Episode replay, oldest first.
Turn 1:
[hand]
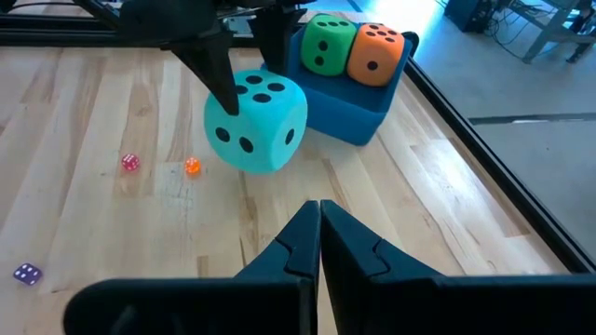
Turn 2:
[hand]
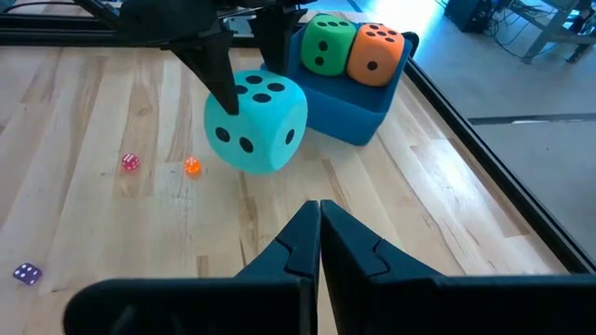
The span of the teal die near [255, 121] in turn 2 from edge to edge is 10 cm.
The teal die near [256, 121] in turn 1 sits 27 cm from the camera.
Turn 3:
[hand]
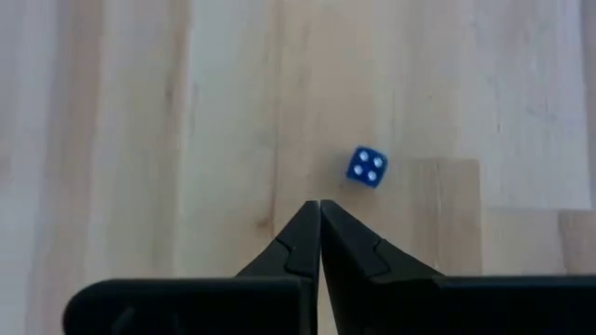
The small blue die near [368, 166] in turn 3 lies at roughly 12 cm from the camera.
